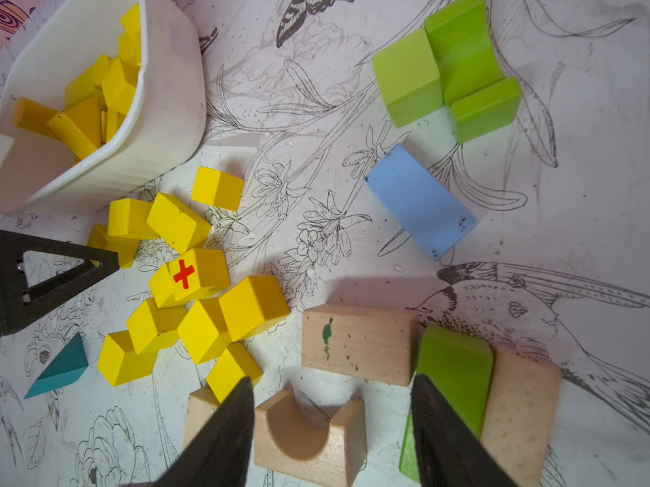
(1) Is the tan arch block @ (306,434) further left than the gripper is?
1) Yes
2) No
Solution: 1
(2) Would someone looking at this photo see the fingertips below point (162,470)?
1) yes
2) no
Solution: 2
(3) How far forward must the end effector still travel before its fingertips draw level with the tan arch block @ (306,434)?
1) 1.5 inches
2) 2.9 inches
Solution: 1
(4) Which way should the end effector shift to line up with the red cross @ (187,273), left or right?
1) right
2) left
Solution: 2
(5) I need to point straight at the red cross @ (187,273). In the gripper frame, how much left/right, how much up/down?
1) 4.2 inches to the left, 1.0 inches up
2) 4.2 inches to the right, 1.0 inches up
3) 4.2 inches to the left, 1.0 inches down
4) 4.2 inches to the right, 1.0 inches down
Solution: 3
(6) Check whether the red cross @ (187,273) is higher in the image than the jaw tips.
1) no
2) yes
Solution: 2
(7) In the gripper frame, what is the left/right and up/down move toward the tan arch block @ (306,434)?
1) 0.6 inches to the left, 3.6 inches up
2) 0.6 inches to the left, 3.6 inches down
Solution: 2
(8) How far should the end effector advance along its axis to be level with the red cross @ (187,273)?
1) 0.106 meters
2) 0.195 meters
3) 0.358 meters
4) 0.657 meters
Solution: 1
